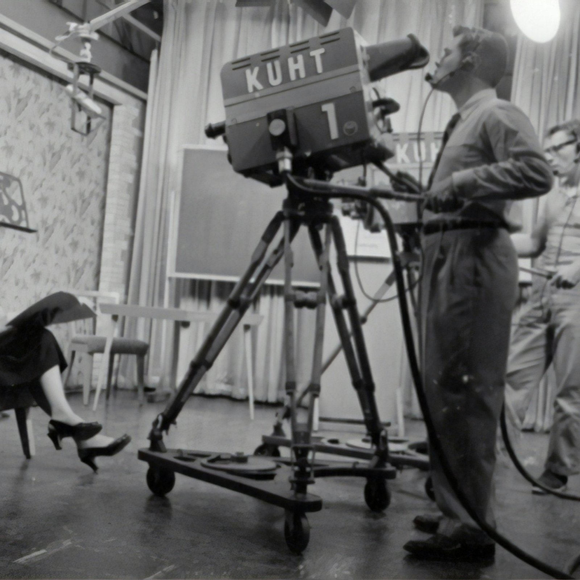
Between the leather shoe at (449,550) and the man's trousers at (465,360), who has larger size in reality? The man's trousers.
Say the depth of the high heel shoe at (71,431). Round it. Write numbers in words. Four hundred twenty-one centimetres.
